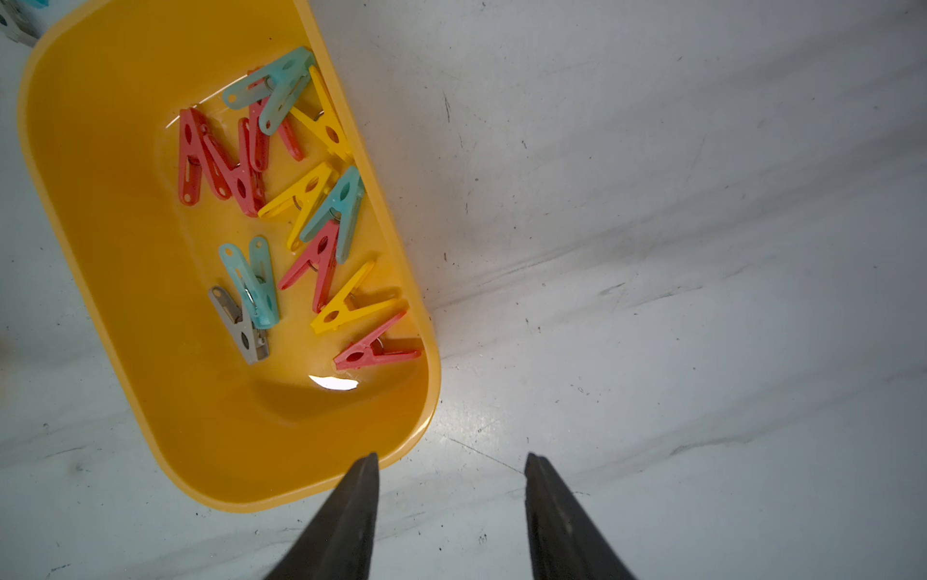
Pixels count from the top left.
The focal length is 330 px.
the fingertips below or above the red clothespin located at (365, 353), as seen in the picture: Below
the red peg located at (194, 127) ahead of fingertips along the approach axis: 6.4 inches
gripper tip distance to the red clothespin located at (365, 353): 5.1 inches
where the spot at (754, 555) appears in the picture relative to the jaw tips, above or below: Below
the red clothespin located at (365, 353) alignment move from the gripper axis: Left: 2.3 inches; down: 1.6 inches
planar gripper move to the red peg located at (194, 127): Left: 6.6 inches; up: 3.2 inches
